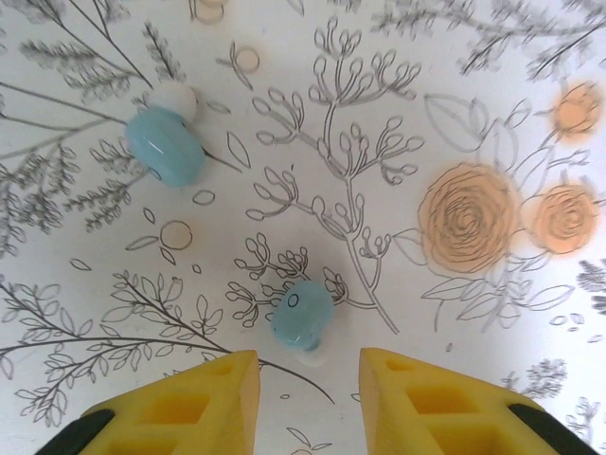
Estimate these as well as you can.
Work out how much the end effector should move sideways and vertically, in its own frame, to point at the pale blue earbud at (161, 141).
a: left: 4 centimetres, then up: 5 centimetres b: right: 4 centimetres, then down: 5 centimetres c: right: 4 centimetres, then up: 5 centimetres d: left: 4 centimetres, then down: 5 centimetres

a

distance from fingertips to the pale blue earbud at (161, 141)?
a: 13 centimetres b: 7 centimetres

b

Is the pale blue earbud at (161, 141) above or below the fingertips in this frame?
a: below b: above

b

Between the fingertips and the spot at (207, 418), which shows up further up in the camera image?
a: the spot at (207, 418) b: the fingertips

b

